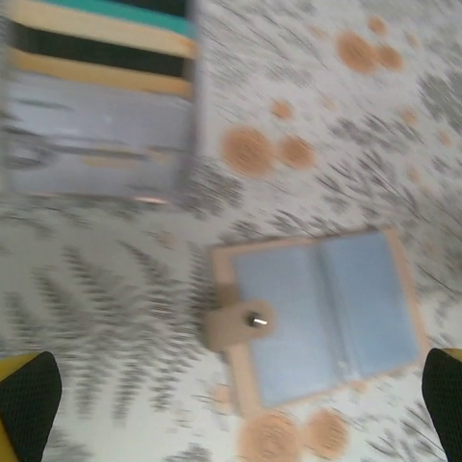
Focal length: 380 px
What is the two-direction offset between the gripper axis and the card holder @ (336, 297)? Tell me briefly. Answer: You'd move 2.8 inches to the right and 3.4 inches down.
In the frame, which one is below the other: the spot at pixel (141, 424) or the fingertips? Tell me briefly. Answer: The spot at pixel (141, 424) appears below the fingertips in the frame.
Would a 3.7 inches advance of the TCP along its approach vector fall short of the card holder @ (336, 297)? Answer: yes
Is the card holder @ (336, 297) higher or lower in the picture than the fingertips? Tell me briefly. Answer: The card holder @ (336, 297) is higher in the picture.
